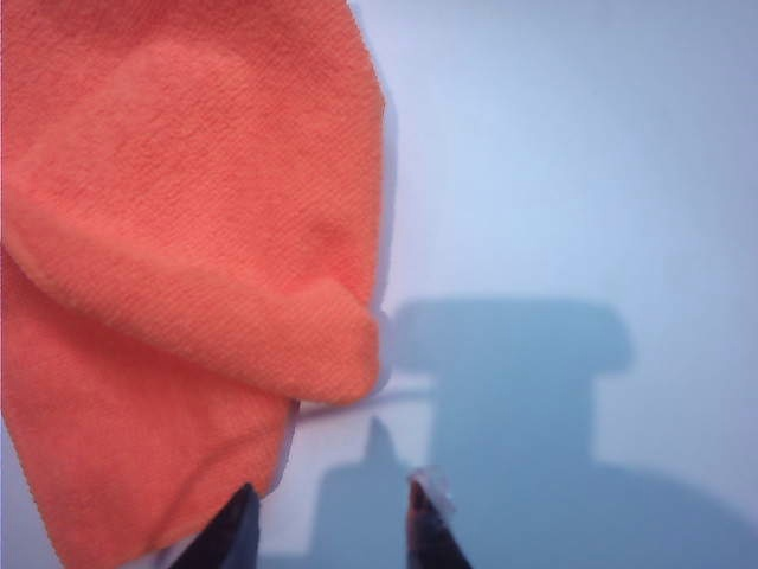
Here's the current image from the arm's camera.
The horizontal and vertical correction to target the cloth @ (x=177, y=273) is 5 cm to the left and 0 cm up.
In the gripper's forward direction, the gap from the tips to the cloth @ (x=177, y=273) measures 7 cm.
